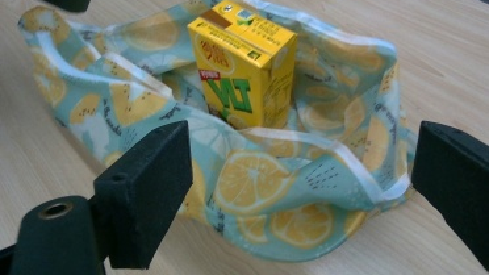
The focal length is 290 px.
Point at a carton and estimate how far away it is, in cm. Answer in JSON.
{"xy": [243, 58], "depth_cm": 17.4}
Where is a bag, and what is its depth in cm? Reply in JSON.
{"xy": [263, 182], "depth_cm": 17.0}
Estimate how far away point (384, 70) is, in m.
0.201
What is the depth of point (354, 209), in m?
0.165
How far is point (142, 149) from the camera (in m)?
0.078
